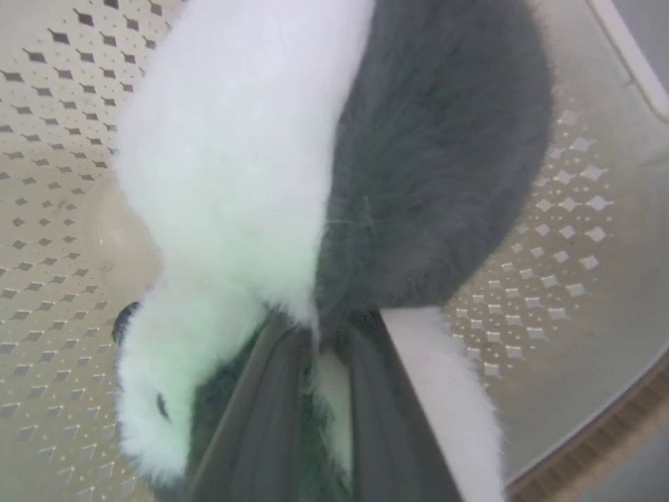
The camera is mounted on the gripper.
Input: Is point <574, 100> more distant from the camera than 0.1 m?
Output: yes
